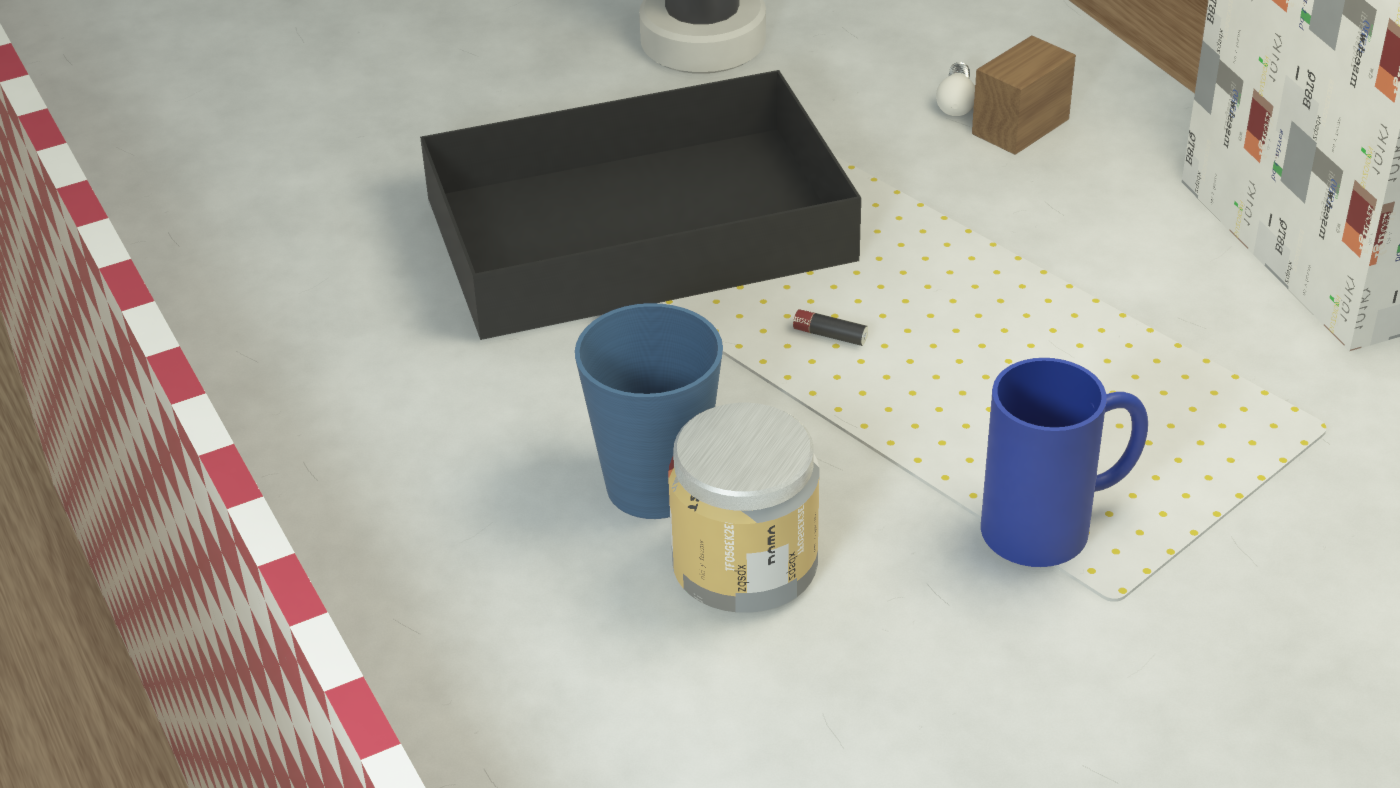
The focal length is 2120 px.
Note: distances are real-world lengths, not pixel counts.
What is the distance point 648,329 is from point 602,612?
180 millimetres

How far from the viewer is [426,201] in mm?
1591

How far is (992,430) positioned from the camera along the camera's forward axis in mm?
1242

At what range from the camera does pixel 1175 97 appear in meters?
1.675

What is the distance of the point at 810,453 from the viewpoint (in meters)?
1.219

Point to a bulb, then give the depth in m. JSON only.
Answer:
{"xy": [956, 91], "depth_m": 1.640}

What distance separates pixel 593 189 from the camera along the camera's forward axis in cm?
158.7

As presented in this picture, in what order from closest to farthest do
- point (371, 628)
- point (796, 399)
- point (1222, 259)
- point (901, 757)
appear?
point (901, 757)
point (371, 628)
point (796, 399)
point (1222, 259)

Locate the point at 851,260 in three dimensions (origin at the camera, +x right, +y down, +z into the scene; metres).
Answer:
(0.108, -0.095, 1.514)

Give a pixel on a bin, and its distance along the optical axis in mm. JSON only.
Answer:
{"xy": [636, 196], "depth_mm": 1579}

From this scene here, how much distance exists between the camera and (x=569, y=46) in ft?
5.761

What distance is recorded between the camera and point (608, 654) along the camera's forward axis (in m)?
1.236

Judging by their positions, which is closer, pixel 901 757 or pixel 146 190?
pixel 901 757

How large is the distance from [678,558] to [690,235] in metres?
0.287

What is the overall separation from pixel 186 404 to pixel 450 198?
0.443 meters

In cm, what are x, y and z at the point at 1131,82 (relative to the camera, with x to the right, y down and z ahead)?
(34.5, -24.9, 169.4)

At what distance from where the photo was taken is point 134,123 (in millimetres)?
1682

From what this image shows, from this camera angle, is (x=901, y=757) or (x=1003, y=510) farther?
(x=1003, y=510)

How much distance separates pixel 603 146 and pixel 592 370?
34.8 cm
